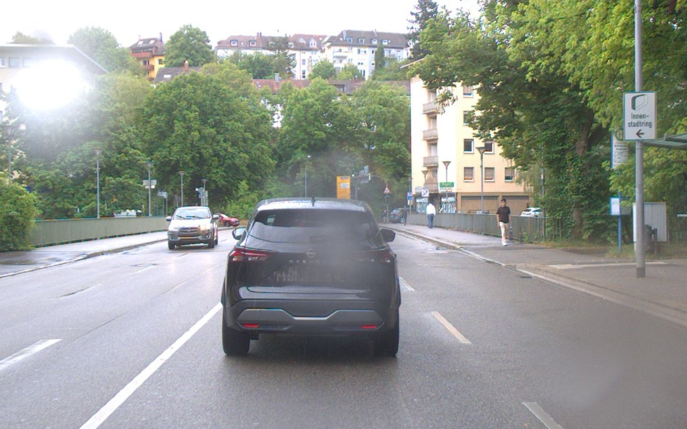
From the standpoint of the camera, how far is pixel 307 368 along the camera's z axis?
8000 millimetres

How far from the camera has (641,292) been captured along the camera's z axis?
13.8 meters

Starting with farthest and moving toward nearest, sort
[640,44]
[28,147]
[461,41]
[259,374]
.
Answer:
[28,147] > [461,41] > [640,44] > [259,374]

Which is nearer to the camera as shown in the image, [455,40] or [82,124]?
[455,40]

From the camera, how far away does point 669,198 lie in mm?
24735

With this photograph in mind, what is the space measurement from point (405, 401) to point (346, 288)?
1234 mm

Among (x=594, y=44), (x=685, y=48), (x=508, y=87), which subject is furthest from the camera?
(x=508, y=87)

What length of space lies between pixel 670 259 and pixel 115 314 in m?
13.4

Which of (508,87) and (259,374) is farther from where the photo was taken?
(508,87)

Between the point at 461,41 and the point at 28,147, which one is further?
the point at 28,147

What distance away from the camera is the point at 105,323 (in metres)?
11.7

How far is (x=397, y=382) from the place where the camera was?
7.60m

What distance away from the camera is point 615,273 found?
16.8 metres

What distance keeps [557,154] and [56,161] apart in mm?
56820

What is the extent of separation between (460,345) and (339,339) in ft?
6.90

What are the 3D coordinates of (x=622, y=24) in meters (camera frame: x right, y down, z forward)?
(6.64, -4.31, 20.23)

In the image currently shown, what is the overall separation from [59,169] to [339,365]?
6867 cm

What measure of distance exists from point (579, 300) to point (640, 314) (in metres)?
1.71

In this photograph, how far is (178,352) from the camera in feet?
29.9

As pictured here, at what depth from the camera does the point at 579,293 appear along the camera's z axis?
15.7m

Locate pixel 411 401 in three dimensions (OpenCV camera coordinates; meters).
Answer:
(0.57, 1.51, 7.20)

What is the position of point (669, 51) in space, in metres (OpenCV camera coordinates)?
(9.60, -4.58, 25.01)

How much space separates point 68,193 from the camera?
72340mm
